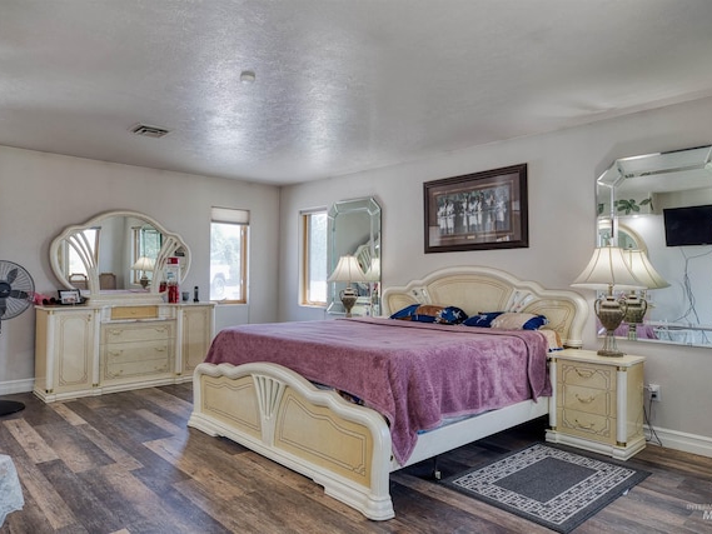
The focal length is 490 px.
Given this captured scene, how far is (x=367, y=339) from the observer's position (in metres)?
3.22

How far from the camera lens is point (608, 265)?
3484mm

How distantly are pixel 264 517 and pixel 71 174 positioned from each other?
4.31 meters

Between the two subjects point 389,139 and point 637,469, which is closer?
point 637,469

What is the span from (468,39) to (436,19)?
0.95 feet

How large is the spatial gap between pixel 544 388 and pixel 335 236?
3.24m

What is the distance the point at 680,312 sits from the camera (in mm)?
3489

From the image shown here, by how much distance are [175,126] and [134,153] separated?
1168mm

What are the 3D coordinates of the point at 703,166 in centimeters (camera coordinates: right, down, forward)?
(236, -68, 341)

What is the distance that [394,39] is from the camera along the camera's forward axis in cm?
256

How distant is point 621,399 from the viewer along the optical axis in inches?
129

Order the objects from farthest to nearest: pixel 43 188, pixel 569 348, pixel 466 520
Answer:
pixel 43 188, pixel 569 348, pixel 466 520

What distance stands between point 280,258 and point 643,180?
4.56 m

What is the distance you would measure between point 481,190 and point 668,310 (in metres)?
1.85

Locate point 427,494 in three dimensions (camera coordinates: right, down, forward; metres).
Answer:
(0.39, 1.24, 2.71)

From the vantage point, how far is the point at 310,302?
6587mm

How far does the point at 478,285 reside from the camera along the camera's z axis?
458 cm

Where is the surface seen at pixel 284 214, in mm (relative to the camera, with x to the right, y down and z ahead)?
(-996, -733, 6869)

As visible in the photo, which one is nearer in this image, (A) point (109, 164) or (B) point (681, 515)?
(B) point (681, 515)

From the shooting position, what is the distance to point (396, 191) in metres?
5.45

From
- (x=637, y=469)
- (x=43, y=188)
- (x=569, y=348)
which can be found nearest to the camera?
(x=637, y=469)

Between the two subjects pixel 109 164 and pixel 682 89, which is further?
pixel 109 164

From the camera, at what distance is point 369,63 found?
112 inches
